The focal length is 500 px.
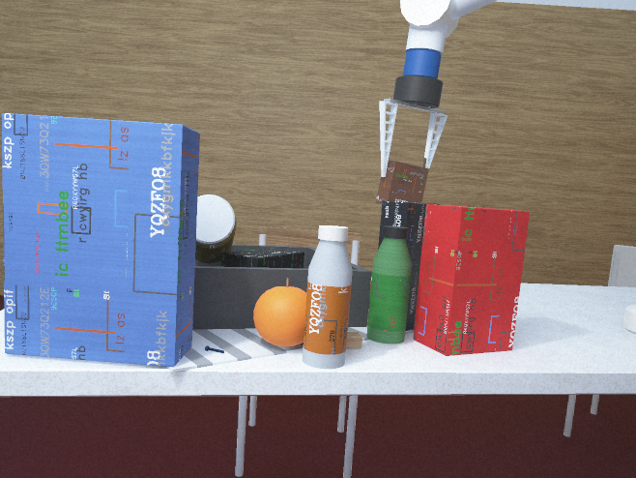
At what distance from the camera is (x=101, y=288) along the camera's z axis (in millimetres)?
455

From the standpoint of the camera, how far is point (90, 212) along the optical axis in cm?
44.8

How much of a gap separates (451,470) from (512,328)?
58.59 inches

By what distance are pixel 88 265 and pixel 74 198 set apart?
0.062 metres

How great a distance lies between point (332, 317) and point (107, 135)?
0.884 ft

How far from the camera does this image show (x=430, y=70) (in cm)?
84.7

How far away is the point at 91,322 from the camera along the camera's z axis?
45.8cm

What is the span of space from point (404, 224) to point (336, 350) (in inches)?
7.90

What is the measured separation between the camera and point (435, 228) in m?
0.591

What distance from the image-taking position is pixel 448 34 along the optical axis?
883mm

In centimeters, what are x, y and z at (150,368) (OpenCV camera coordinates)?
(-15.9, 12.2, 46.1)

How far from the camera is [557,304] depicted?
0.932 metres

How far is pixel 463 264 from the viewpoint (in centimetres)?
56.1

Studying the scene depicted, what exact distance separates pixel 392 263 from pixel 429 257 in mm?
50

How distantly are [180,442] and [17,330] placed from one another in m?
1.622

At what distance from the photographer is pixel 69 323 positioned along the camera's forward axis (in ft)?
1.503

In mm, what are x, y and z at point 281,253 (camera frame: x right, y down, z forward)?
(-55, 22, 752)

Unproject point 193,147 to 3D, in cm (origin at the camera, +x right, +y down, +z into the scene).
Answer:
(-12.1, -8.8, 48.3)
